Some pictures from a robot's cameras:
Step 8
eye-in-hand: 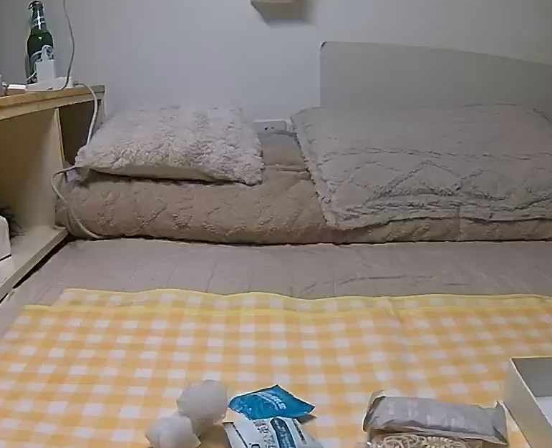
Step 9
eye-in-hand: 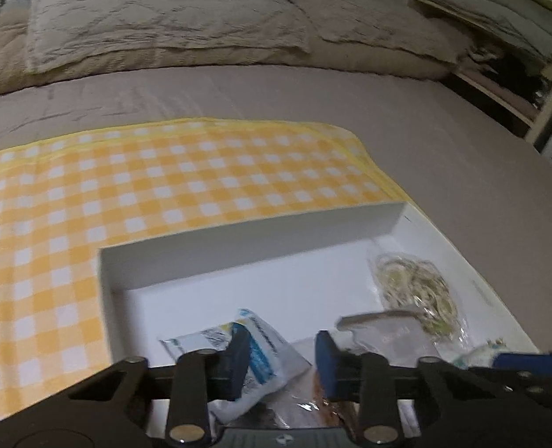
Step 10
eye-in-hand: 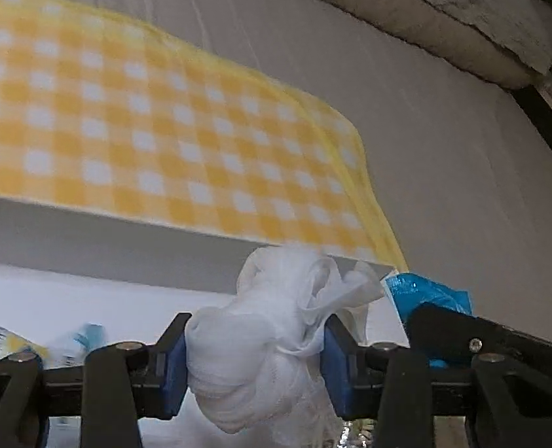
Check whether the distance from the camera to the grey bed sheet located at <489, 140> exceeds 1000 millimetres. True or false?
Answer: False.
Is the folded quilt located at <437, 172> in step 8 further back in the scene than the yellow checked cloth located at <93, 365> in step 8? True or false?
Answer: True.
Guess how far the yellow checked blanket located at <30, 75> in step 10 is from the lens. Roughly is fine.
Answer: Roughly 304 millimetres.
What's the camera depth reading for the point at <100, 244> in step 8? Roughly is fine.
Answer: Depth: 1016 millimetres.
